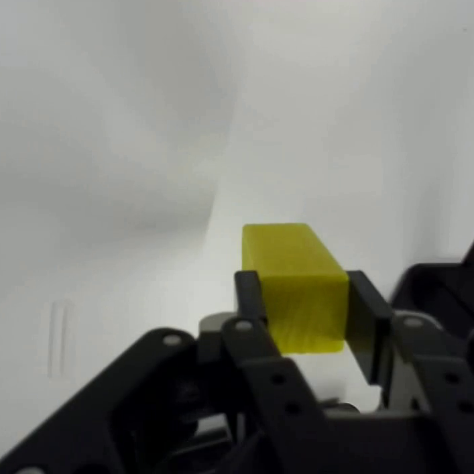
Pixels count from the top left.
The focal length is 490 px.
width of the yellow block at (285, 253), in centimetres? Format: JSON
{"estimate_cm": 2.7}
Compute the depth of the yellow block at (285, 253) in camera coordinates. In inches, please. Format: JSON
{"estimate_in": 6.7}
